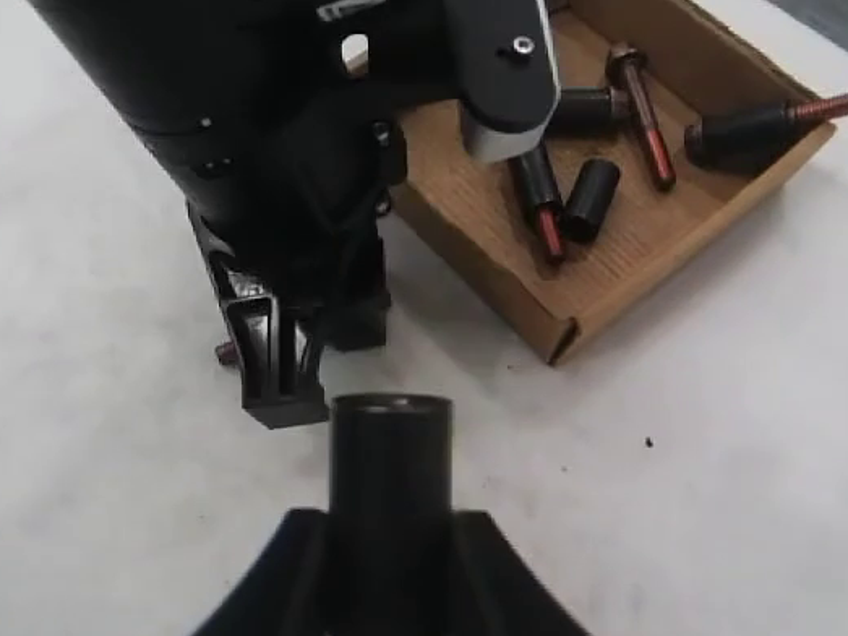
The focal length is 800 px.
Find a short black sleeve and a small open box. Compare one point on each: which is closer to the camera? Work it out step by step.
Short black sleeve: pixel (589, 197), depth ≈ 33.5 cm
Small open box: pixel (561, 335), depth ≈ 29.7 cm
Comparison: 29.7 < 33.5
Closer to the camera: small open box
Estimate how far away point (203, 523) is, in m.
0.292
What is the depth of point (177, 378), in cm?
31.6
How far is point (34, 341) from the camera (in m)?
0.322
